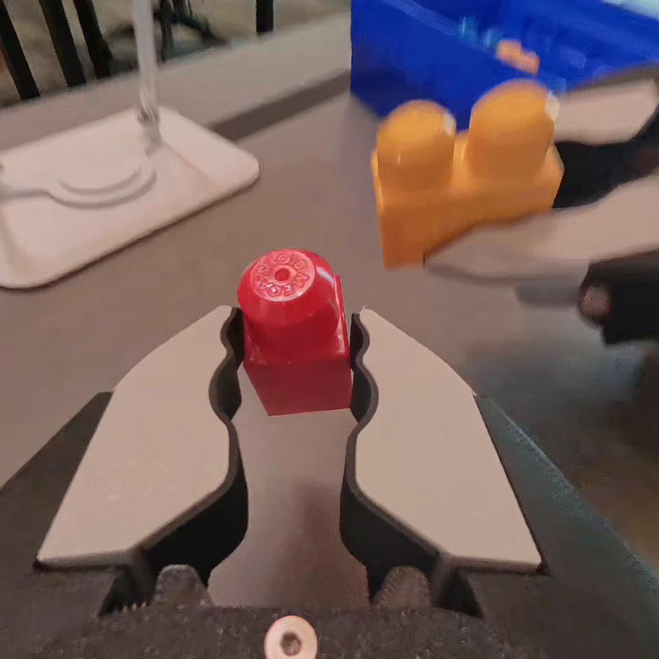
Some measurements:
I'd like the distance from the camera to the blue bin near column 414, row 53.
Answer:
Estimated at 38.4 centimetres.
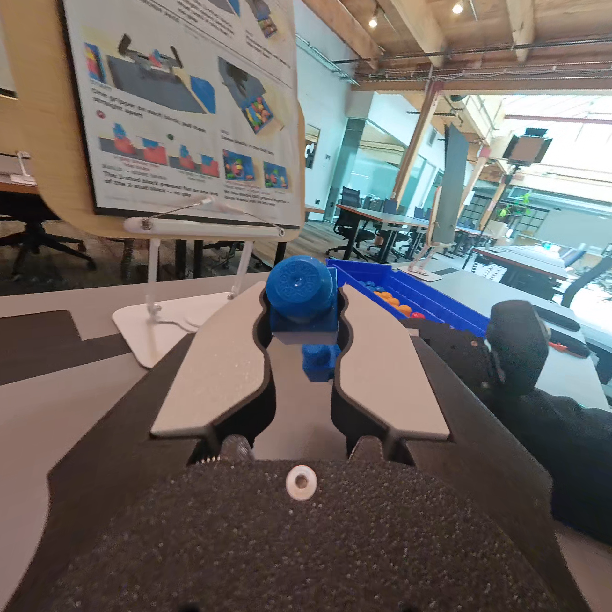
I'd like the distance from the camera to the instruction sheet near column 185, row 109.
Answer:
Estimated at 30.0 centimetres.
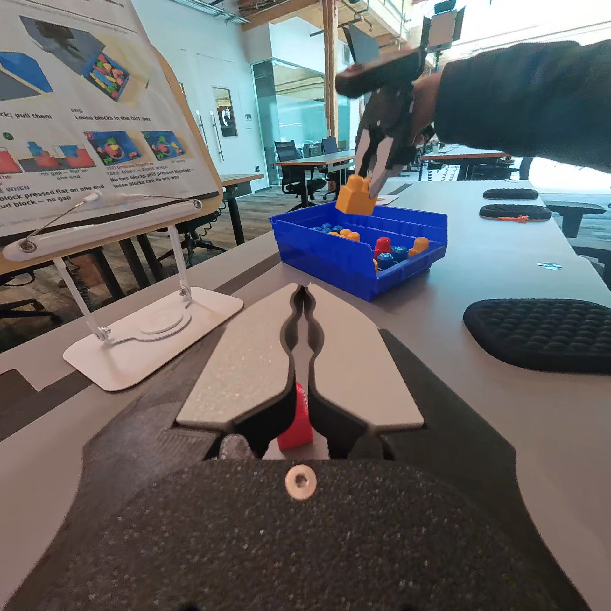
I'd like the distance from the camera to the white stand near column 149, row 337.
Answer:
Estimated at 37.2 centimetres.
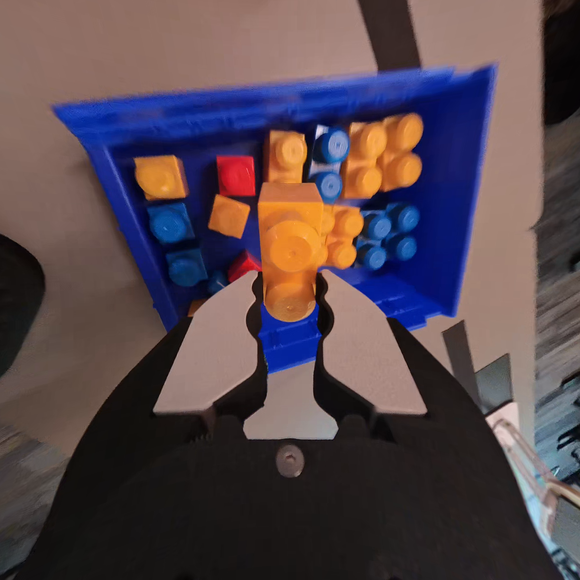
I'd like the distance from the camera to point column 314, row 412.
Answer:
Estimated at 43.3 centimetres.
